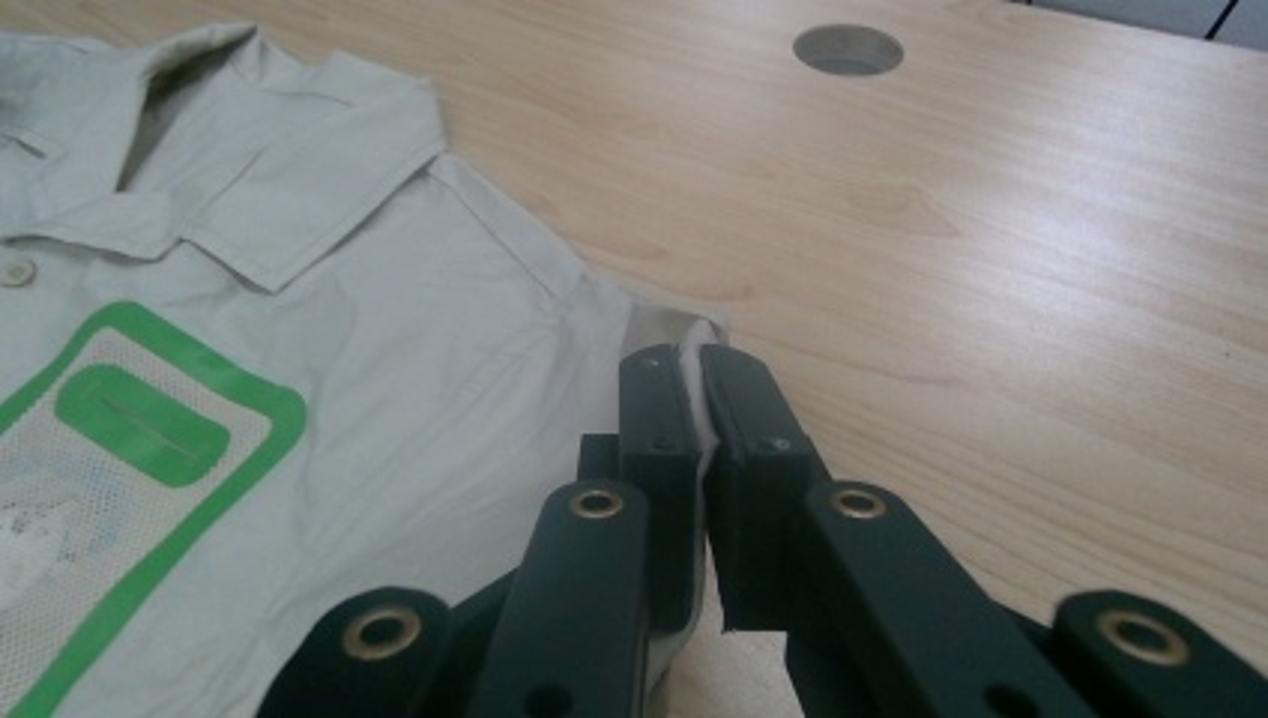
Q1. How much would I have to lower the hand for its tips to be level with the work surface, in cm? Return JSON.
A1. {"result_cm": 5.6}

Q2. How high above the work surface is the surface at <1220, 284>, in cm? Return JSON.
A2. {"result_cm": 0.0}

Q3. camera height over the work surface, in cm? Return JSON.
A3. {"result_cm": 14.8}

